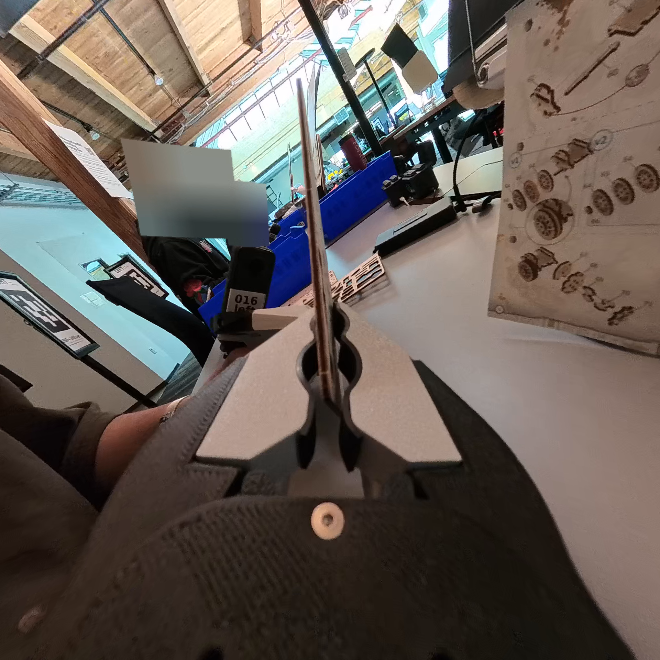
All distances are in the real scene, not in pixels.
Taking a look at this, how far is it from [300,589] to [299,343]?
0.228 feet

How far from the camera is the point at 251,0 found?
160.99 inches

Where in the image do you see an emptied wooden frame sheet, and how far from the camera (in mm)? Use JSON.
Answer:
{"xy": [360, 282], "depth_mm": 401}

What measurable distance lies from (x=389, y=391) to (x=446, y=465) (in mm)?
25

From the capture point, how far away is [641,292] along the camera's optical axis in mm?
130

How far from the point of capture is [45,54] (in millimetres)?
2450

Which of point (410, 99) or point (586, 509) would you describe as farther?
point (410, 99)

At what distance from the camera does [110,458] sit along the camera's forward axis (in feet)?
1.080

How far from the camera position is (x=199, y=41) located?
4.199 meters

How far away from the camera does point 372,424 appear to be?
7.2cm

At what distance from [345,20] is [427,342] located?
679.9 centimetres

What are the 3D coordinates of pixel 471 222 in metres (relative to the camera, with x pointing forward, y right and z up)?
(0.366, 0.187, 0.142)

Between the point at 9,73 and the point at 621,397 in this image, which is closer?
the point at 621,397

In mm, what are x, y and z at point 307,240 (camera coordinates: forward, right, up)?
(579, -48, 187)

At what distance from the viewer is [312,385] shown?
0.955ft

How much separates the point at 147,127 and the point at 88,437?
20.371 ft

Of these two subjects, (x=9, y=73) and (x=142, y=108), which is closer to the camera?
(x=9, y=73)

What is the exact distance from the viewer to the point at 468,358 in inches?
7.89
